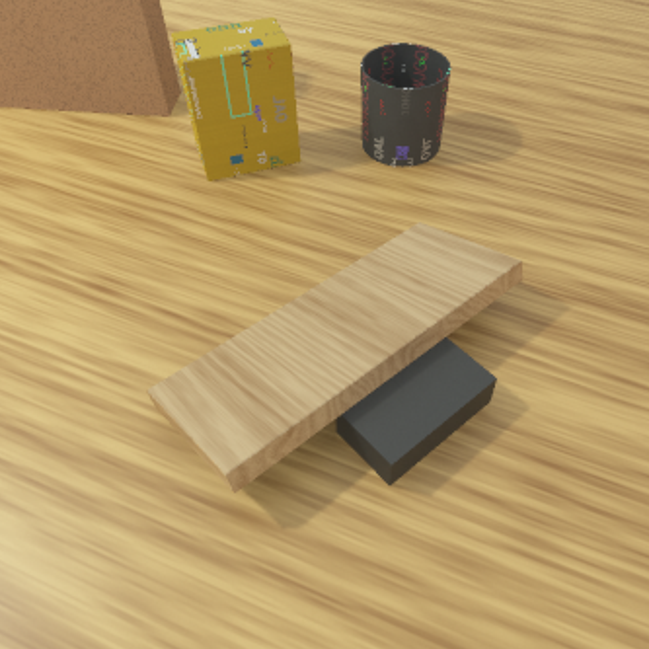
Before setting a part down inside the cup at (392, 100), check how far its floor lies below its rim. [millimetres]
53
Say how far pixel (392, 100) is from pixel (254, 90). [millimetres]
81
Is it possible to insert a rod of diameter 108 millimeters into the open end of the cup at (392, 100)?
Nope.
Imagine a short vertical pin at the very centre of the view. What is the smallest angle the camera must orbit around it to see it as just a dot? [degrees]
40
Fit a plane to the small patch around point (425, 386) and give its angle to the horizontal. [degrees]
0
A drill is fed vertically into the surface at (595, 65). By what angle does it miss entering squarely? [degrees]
0
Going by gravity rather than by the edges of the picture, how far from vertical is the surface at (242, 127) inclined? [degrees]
0
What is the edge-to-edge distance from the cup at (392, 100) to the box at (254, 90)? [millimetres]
43
